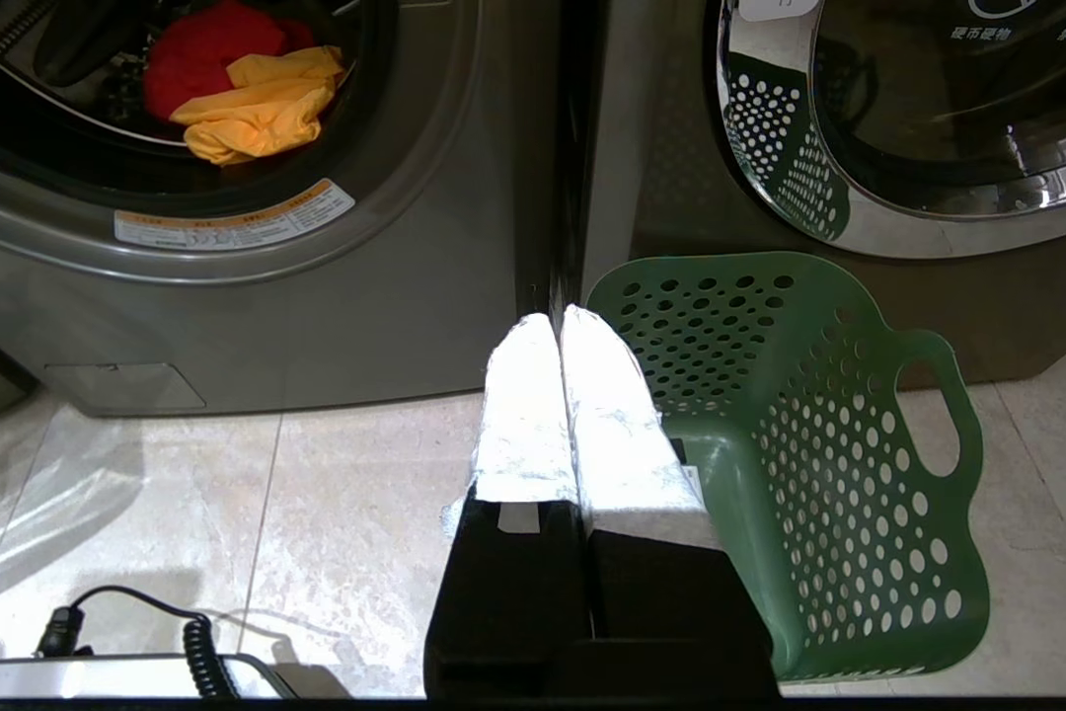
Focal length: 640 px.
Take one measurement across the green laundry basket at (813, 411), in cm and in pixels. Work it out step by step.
Real size ≈ 37.9 cm
Edges: (733, 255), (943, 666)
Size in pixels = sqrt((943 - 733)^2 + (666 - 255)^2) = 462 px
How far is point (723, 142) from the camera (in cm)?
52.4
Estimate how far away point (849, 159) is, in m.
0.533
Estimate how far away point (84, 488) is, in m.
0.842
